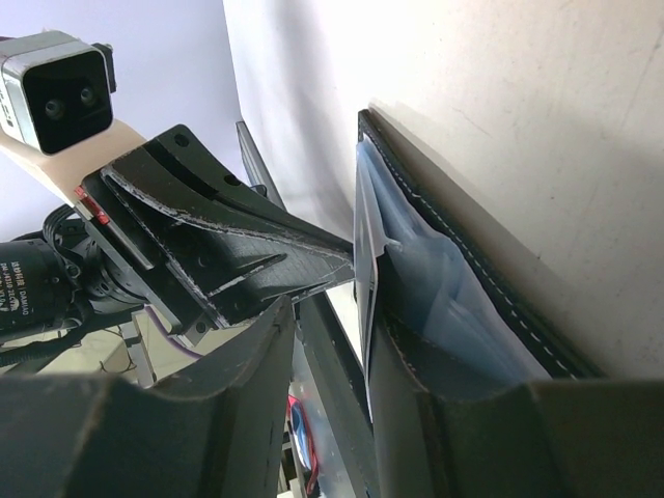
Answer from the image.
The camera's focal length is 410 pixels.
Prompt: Checking: how far is the surface at x=583, y=93 from my camera right now (centimetres)? Use a full sentence.
Response: The surface at x=583, y=93 appears at a camera distance of 6.6 cm.

Prompt: Checking: how far is the surface at x=282, y=103 from my camera right now (centimetres)? Use a full sentence.
Response: The surface at x=282, y=103 appears at a camera distance of 30.0 cm.

Prompt: Checking: how far is the surface at x=361, y=210 from my camera right now (centimetres)? Use a full sentence.
Response: The surface at x=361, y=210 appears at a camera distance of 14.0 cm.

Prompt: Checking: how far is the surface at x=600, y=257 from my camera right now (centimetres)? Use a full sentence.
Response: The surface at x=600, y=257 appears at a camera distance of 7.0 cm.

